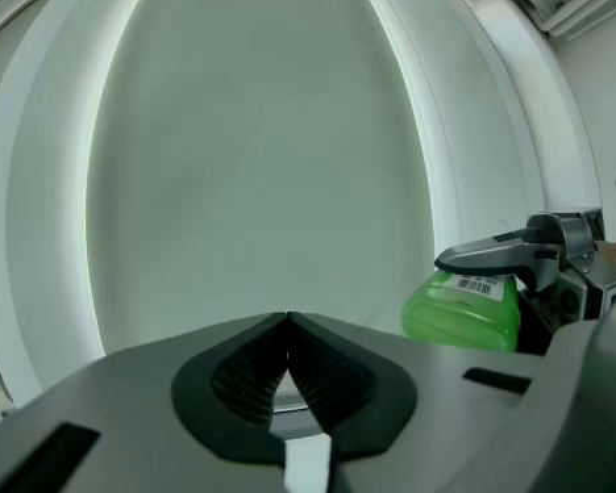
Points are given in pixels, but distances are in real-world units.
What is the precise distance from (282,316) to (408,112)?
51.1cm

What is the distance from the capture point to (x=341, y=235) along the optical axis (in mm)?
373

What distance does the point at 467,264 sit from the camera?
0.473 ft

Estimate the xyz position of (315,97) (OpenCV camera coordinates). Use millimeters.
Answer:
(21, -296, 333)

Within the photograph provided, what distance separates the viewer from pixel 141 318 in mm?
308

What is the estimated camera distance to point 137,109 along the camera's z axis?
0.835 ft

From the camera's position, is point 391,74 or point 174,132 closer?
point 174,132

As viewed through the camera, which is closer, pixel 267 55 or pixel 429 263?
pixel 267 55

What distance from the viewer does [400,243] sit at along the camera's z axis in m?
0.40

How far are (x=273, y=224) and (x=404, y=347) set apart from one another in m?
0.30

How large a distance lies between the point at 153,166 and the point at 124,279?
226 millimetres

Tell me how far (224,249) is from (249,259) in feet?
0.16

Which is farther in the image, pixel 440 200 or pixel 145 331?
pixel 440 200

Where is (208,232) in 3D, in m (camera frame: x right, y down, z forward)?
(-0.172, -0.022, 0.320)

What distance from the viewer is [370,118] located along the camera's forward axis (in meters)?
0.36

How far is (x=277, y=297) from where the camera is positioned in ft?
1.18

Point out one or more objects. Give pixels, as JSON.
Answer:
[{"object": "cleaner bottle", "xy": [465, 304]}]

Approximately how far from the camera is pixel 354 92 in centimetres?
35.0
